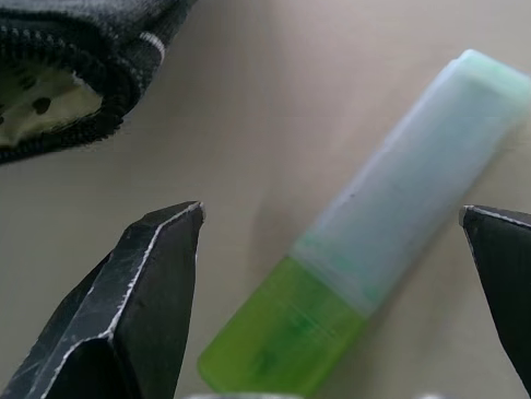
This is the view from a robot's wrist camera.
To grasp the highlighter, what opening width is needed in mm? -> The width of the highlighter is 25 mm.
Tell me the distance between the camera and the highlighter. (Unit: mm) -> The highlighter sits 104 mm from the camera.
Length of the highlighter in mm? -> The true length of the highlighter, not its pixel size, is 110 mm.
